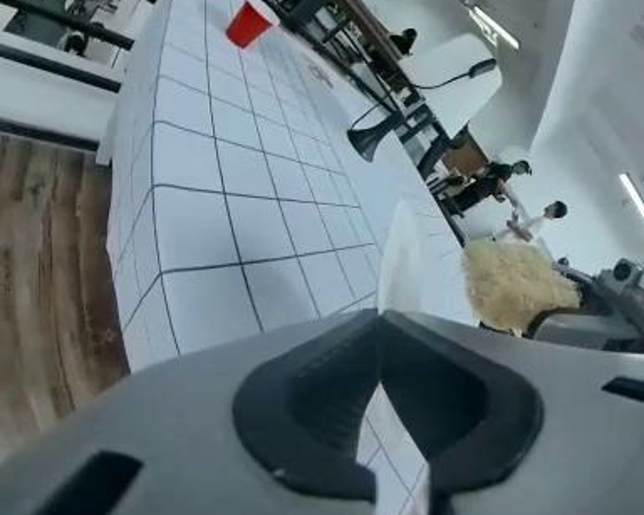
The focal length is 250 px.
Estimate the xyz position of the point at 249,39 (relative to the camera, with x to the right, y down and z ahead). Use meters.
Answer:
(-0.145, -0.356, 0.331)

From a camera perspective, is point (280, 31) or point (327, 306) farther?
point (280, 31)

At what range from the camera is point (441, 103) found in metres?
0.380

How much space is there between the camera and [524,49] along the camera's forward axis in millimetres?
2533

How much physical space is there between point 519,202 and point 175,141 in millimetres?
5078

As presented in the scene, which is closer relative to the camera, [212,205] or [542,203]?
[212,205]

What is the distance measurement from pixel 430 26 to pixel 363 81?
4738mm

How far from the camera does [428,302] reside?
0.461m

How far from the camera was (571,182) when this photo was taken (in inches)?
116.68

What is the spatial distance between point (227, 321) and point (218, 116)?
0.715 ft

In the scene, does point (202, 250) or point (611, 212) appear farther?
point (611, 212)

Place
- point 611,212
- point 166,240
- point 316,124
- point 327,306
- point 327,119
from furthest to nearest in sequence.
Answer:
point 611,212, point 327,119, point 316,124, point 327,306, point 166,240

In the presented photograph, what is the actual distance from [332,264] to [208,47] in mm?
351

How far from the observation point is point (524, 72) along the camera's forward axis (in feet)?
9.708

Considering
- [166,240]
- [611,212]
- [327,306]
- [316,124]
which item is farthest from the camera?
[611,212]

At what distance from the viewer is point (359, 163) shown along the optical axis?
1.708 feet

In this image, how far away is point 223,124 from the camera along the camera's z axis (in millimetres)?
260

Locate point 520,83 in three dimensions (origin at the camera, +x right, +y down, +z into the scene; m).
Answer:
(3.613, -3.046, 2.970)

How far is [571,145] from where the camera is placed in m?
2.785

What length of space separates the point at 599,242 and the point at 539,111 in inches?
110.14

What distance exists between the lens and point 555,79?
1.285 meters

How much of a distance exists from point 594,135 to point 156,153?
17.405ft

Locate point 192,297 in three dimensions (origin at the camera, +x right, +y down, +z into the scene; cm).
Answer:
(-8.9, 3.0, 17.8)
